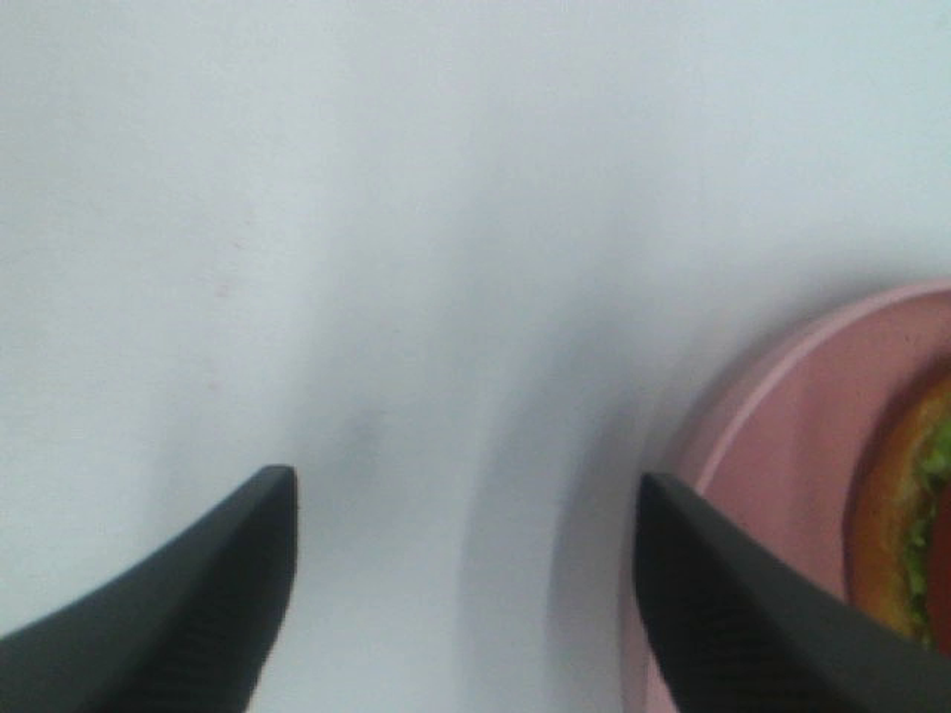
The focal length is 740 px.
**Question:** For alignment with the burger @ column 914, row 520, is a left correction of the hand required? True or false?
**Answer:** false

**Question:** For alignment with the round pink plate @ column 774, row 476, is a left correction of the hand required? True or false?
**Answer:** false

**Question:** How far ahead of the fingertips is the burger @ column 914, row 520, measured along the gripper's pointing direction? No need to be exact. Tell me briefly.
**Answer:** 5 cm from the fingertips.

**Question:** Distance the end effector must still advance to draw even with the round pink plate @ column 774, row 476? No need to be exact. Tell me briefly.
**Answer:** Roughly 6 cm.

